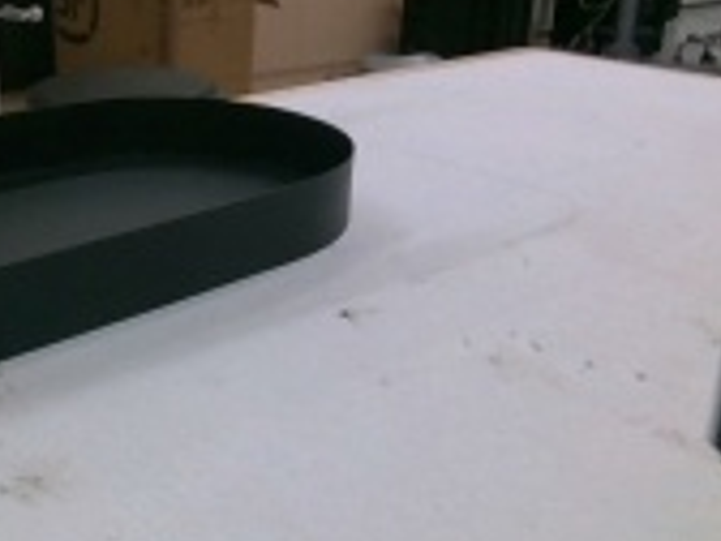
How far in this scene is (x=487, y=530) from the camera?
218 millimetres

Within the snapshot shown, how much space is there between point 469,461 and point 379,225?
0.17 meters

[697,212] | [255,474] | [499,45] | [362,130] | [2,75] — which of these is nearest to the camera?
[255,474]

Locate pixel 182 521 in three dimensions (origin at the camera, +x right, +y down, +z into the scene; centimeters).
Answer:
(-4.0, 5.6, 20.8)

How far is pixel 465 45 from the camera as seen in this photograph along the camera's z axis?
164.4cm

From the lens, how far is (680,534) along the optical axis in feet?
0.74

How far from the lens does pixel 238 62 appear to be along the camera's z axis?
7.891ft

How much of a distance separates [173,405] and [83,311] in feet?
0.17

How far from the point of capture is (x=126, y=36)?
2.30 metres

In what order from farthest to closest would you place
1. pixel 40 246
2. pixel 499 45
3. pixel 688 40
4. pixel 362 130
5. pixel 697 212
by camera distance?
pixel 688 40 > pixel 499 45 > pixel 362 130 > pixel 697 212 > pixel 40 246

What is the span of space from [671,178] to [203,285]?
0.862 ft

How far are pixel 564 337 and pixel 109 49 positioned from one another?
224.6 cm

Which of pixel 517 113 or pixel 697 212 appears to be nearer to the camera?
pixel 697 212

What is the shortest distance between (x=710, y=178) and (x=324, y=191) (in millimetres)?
225

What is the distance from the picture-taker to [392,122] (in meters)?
0.55

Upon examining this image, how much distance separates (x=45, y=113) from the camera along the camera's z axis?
417mm

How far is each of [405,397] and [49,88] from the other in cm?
129.9

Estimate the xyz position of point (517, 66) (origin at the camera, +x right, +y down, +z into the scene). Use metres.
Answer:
(0.116, -0.157, 0.740)

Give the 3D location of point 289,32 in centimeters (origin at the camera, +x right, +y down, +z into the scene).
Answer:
(-25.3, -82.5, 319.9)

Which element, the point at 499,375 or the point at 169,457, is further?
the point at 499,375

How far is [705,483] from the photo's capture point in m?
0.24

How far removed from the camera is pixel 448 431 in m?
0.25

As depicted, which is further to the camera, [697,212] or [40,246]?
[697,212]
